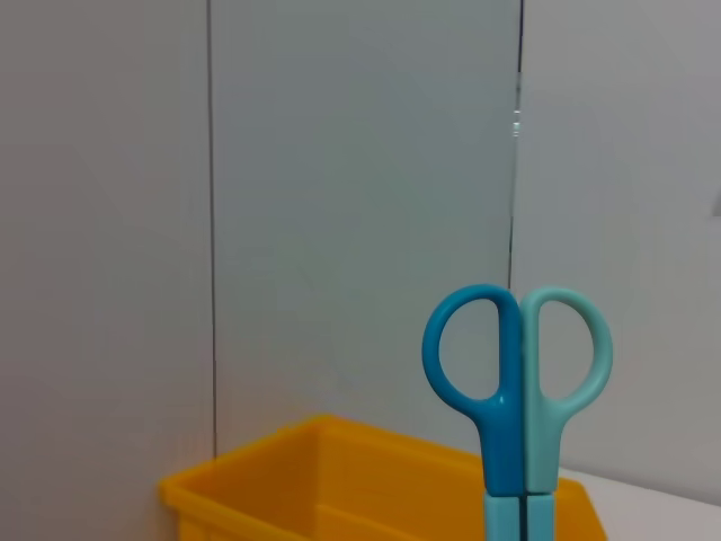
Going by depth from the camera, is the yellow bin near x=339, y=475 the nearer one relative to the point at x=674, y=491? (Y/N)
Y
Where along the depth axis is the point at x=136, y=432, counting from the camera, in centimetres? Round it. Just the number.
37
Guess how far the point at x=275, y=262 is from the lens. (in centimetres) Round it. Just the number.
45
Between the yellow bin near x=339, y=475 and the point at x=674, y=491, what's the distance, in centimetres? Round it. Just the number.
37
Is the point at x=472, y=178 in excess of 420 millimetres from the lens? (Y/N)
Y
